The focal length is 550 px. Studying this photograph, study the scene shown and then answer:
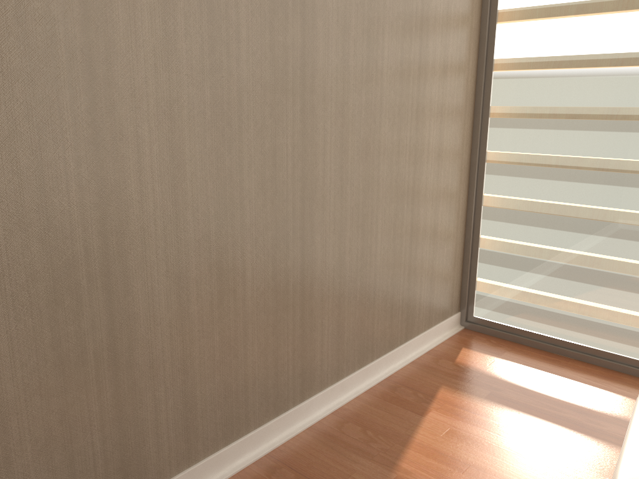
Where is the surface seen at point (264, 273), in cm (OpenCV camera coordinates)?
(-25, 15, 249)

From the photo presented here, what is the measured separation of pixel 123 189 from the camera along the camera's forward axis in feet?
6.23

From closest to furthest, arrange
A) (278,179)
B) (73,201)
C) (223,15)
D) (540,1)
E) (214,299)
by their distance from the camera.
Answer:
(73,201), (223,15), (214,299), (278,179), (540,1)

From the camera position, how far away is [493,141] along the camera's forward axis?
12.4ft

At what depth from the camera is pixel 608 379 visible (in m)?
3.38

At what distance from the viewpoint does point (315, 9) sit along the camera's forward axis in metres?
2.47

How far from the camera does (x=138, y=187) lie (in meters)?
1.94

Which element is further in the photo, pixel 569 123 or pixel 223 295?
pixel 569 123

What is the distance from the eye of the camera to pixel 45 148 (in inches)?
66.1

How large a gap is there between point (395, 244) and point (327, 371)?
86 cm

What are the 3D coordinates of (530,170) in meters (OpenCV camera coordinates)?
(1.39, -0.45, 3.65)

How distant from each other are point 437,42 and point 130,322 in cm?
241

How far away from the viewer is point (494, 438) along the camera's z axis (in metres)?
2.76

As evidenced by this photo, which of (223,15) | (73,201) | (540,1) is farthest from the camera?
(540,1)

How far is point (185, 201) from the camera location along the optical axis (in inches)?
82.7

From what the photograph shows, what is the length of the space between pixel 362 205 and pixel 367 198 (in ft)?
0.19

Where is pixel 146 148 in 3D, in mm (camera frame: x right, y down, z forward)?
(-607, -318, 1939)

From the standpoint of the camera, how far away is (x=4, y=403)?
171cm

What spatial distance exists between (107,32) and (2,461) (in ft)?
4.57

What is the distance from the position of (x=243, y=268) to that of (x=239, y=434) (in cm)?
78

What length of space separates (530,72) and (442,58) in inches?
24.8

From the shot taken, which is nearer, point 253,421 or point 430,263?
point 253,421

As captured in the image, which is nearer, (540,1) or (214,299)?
(214,299)
